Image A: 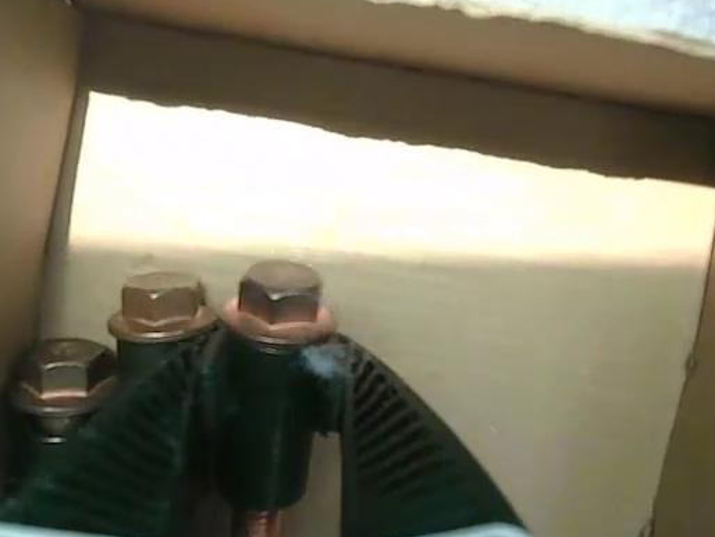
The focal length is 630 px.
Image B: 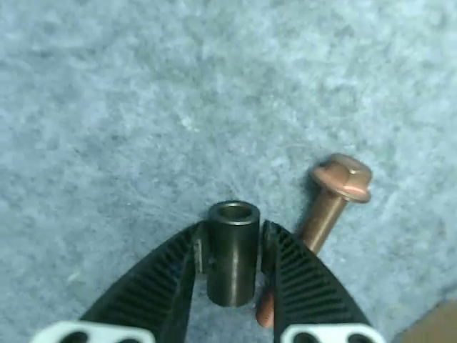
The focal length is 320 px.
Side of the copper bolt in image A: left.
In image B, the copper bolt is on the right.
